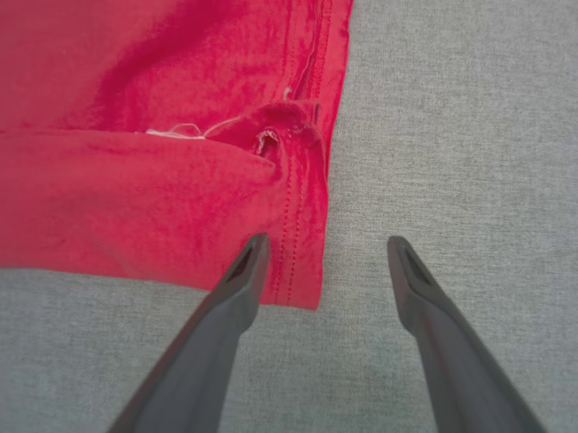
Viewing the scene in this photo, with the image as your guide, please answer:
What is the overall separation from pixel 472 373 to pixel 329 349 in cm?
7.7

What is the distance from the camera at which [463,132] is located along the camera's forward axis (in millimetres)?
132

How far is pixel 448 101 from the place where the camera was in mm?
136

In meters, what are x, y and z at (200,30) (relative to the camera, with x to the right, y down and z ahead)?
(-0.044, -0.093, 0.150)

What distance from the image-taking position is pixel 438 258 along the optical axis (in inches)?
4.93

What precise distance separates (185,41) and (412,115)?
0.384 feet

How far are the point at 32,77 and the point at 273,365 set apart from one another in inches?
7.48

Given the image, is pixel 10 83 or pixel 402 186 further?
pixel 10 83

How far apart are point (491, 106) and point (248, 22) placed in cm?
12.7

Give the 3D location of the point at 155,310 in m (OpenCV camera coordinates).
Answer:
(-0.059, 0.042, 0.138)

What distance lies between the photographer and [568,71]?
13.3 centimetres

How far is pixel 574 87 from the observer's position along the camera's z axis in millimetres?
131

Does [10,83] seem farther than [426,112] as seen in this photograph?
Yes

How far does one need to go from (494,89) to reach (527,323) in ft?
0.36

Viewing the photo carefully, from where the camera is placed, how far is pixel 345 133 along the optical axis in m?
0.14

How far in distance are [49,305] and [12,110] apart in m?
0.10

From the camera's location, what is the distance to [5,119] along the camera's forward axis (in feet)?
0.52

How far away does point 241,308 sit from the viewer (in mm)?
81

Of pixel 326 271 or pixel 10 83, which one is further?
pixel 10 83

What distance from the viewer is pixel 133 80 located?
15.0cm

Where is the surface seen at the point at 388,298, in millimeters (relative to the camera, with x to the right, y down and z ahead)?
(43, 36, 126)
